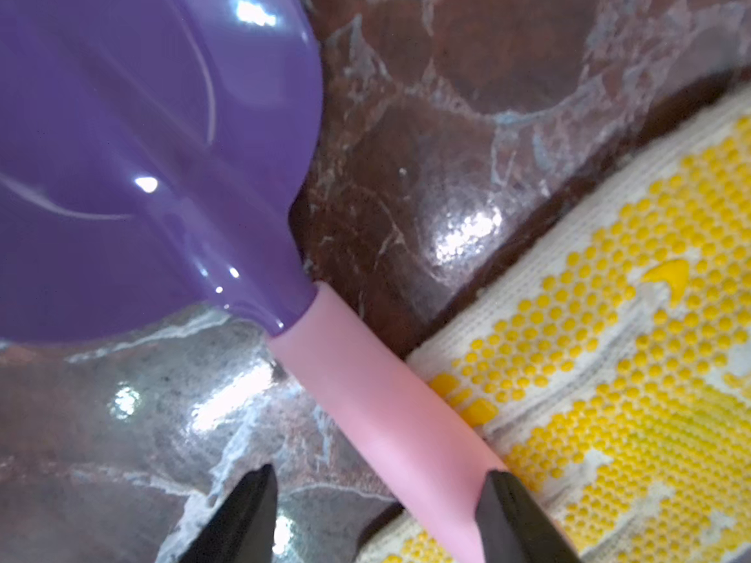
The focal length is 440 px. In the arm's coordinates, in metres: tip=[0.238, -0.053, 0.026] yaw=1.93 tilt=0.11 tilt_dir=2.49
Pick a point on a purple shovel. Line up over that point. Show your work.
Purple shovel: pixel (46, 64)
Spot straight below the gripper: (377, 478)
Gap right in the picture: about -0.053 m
Gap up in the picture: about 0.081 m
Picture right, in the arm's axes = (cos(yaw), sin(yaw)) = (cos(1.93), sin(1.93)) = (-0.352, 0.936)
Picture up, in the arm's axes = (-sin(yaw), cos(yaw)) = (-0.936, -0.352)
Move = gap right * picture right + gap up * picture up = -0.053 * (-0.352, 0.936) + 0.081 * (-0.936, -0.352) = (-0.057, -0.078) m
Goal = tip + move = (0.238, -0.053) + (-0.057, -0.078) = (0.181, -0.131) m
Length of the move = sqrt((-0.057)^2 + (-0.078)^2) = 0.097 m
Lined up before moving (within 0.02 m)? 0.097 >= 0.02, so no
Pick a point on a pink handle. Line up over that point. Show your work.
Pink handle: pixel (430, 457)
Spot straight below the gripper: (377, 478)
Gap right in the picture: about 0.012 m
Gap up in the picture: about 0.006 m
Picture right, in the arm's axes = (cos(yaw), sin(yaw)) = (cos(1.93), sin(1.93)) = (-0.352, 0.936)
Picture up, in the arm's axes = (-sin(yaw), cos(yaw)) = (-0.936, -0.352)
Move = gap right * picture right + gap up * picture up = 0.012 * (-0.352, 0.936) + 0.006 * (-0.936, -0.352) = (-0.010, 0.009) m
Goal = tip + move = (0.238, -0.053) + (-0.010, 0.009) = (0.228, -0.044) m
Length of the move = sqrt((-0.010)^2 + 0.009^2) = 0.013 m
Lined up before moving (within 0.02 m)? 0.013 < 0.02, so yes
